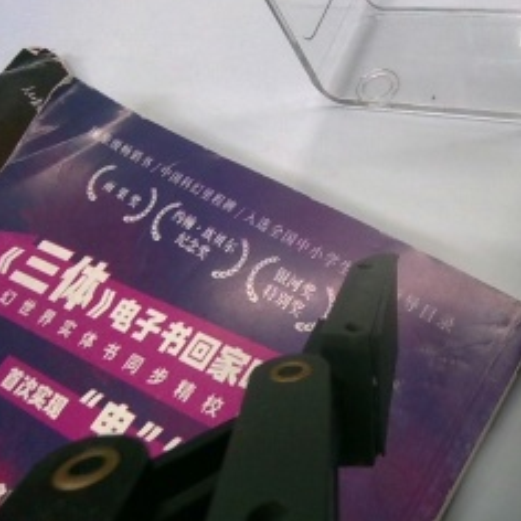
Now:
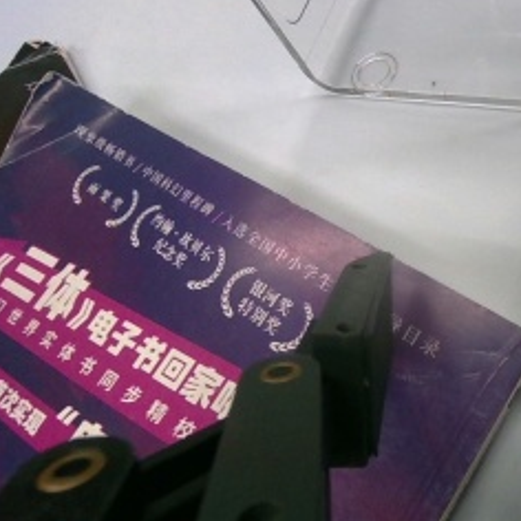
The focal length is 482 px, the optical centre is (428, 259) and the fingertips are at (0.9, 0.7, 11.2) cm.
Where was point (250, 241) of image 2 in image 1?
[273, 234]
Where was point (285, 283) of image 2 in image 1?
[308, 270]
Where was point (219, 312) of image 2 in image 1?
[245, 298]
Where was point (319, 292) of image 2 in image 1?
[340, 277]
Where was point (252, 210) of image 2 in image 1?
[274, 207]
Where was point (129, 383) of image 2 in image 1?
[154, 365]
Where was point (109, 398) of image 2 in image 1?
[134, 380]
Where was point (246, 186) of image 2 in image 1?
[267, 185]
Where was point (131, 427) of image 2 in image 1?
[158, 405]
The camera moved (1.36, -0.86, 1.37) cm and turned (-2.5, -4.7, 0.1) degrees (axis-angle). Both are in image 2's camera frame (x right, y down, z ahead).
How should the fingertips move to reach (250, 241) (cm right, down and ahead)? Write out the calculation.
Same point in image 1: (273, 234)
Lens distortion: small
With the camera's turn undone = (273, 234) rotated by (2.5, 4.7, -0.1) degrees = (315, 214)
Shift in x = 315 - 250 = 65 px
Pixels from centre = 315 - 428 = -113 px
Depth = (focal length * move right - pixels from centre * move ahead) / shift = (482 * 1.36 - (-113) * 1.37) / 65 = (655.52 - (-154.81)) / 65 = 810.33 / 65 = 12.5 cm
Right of the camera = (x - centre x) * depth / focal length = (250 - 428) * 12.5 / 482 = -4.6 cm
Down from the camera = (y - centre y) * depth / focal length = (241 - 259) * 12.5 / 482 = -0.5 cm
Offset = (right, down, depth) - fingertips = (-4.6, -0.5, 12.5) - (0.9, 0.7, 11.2) = (-5.5, -1.2, 1.3) cm
Between the fingers? no
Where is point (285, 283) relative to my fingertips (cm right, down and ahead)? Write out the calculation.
Same point in image 1: (308, 270)
Lens distortion: small
With the camera's turn undone = (308, 270) rotated by (2.5, 4.7, -0.1) degrees = (349, 249)
Shift in x = 349 - 285 = 64 px
Pixels from centre = 349 - 428 = -79 px
Depth = (focal length * move right - pixels from centre * move ahead) / shift = (482 * 1.36 - (-79) * 1.37) / 64 = (655.52 - (-108.23)) / 64 = 763.75 / 64 = 11.9 cm
Right of the camera = (x - centre x) * depth / focal length = (285 - 428) * 11.9 / 482 = -3.5 cm
Down from the camera = (y - centre y) * depth / focal length = (283 - 259) * 11.9 / 482 = 0.6 cm
Offset = (right, down, depth) - fingertips = (-3.5, 0.6, 11.9) - (0.9, 0.7, 11.2) = (-4.4, -0.1, 0.7) cm
Between the fingers? maybe
